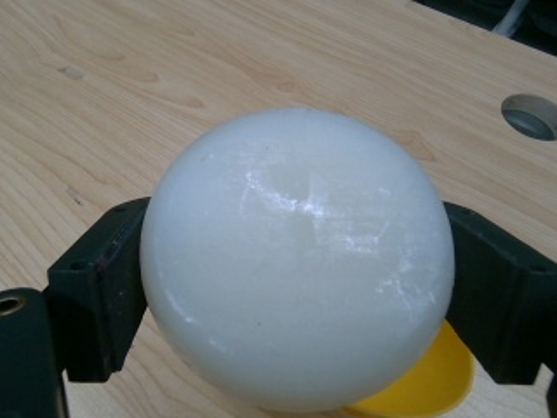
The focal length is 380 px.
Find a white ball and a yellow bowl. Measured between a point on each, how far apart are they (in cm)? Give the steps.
White ball: pixel (298, 244), depth: about 7.0 cm
Yellow bowl: pixel (430, 387), depth: about 14.5 cm
Offset in the image plane: about 8.6 cm
Depth offset = 14.5 - 7.0 = 7.5 cm
Total distance = sqrt(offset in the image plane^2 + depth offset^2) = sqrt(8.6^2 + 7.5^2) = 11.4 cm
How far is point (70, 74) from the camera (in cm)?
31.1
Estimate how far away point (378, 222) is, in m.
0.073
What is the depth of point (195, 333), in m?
0.070
